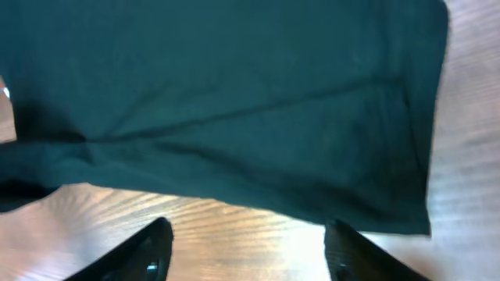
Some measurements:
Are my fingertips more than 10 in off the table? no
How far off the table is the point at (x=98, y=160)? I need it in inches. 0.8 in
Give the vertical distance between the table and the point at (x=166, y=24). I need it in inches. 0.0 in
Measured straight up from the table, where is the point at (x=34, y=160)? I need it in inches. 1.8 in
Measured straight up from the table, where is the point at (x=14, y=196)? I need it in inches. 2.7 in
